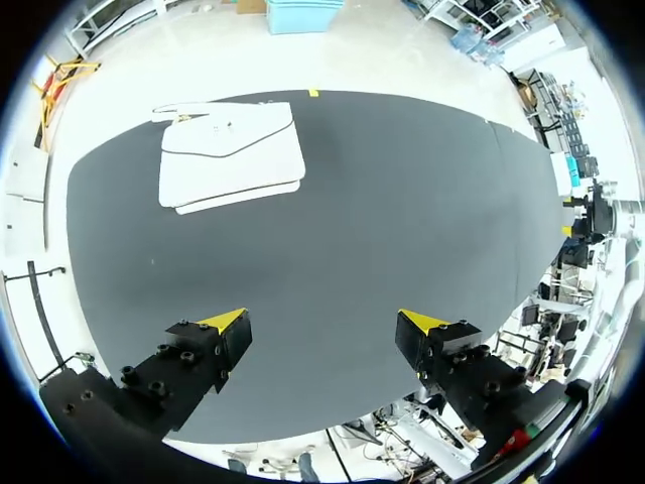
point (184, 236) distance to camera (millimetres): 283
depth diff point (403, 111) - point (270, 385) (millimetres): 61
distance between point (261, 73) and point (403, 111) (millimetres): 303
point (261, 73) observed depth (millimetres): 303
lens-to-point (503, 270) distance (millimetres): 472
distance camera to point (159, 268) (millimetres): 271
depth reading for point (367, 337) (millimetres): 358
